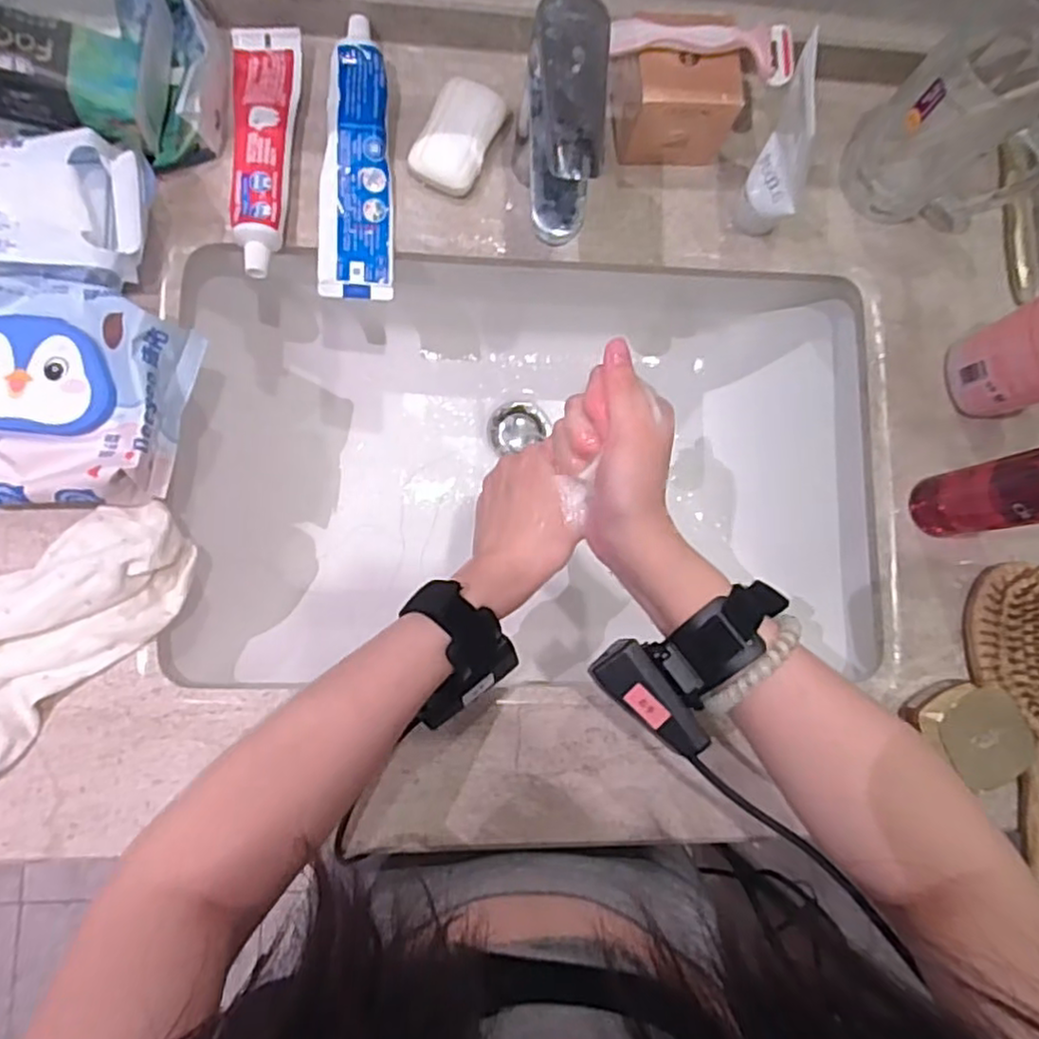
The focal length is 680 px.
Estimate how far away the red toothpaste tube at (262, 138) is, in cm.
48.2
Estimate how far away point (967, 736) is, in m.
0.45
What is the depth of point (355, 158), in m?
0.47
